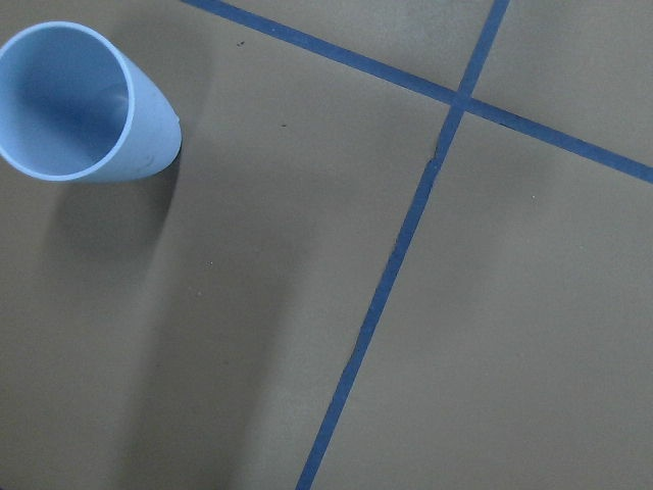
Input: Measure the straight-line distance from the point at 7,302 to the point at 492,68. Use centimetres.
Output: About 38.8 centimetres.
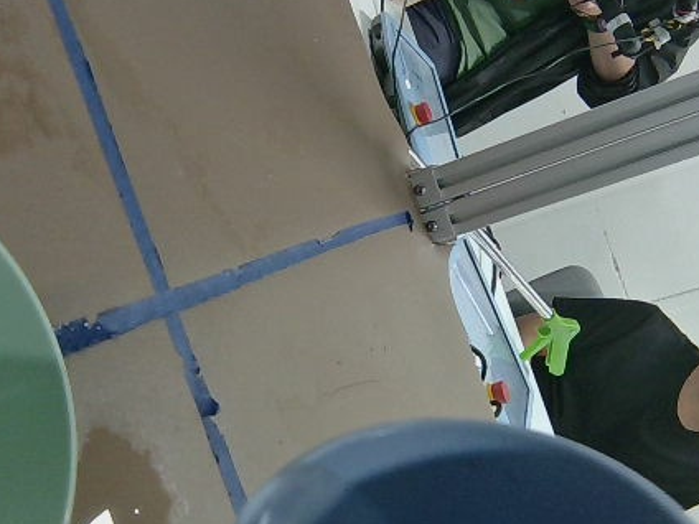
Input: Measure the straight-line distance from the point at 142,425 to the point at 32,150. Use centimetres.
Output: About 10.2 centimetres.
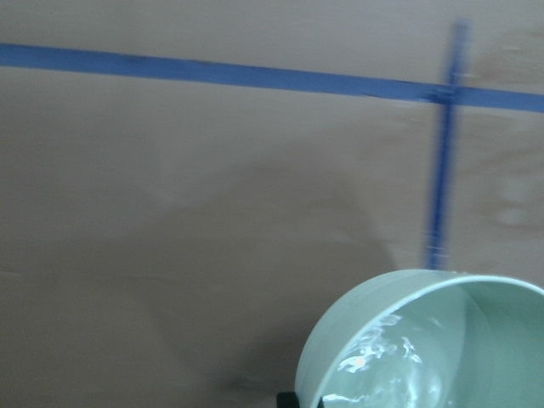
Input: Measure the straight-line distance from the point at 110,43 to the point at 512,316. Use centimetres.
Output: About 22.0 centimetres.
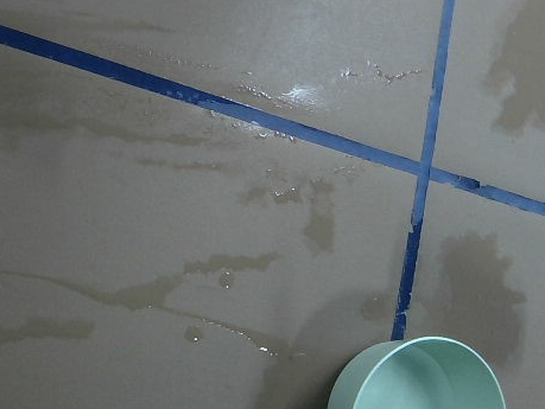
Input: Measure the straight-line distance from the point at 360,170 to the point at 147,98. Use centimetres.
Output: About 15.3 centimetres.
